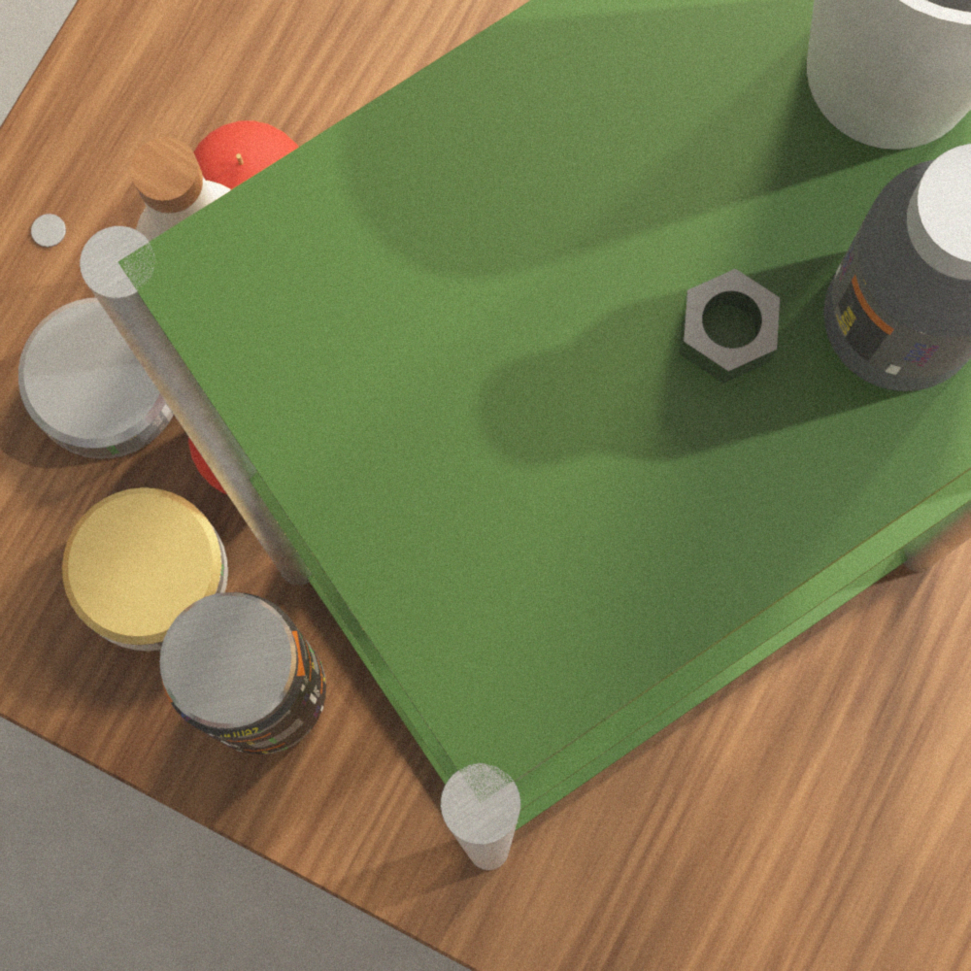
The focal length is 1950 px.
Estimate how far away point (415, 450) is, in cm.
54.6
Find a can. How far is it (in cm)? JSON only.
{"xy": [88, 385], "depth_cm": 105.7}
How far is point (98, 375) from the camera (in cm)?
105.8
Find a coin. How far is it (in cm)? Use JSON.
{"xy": [49, 230], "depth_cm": 111.0}
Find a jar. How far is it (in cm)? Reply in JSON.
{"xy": [243, 673], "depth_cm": 91.7}
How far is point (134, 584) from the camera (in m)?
1.03
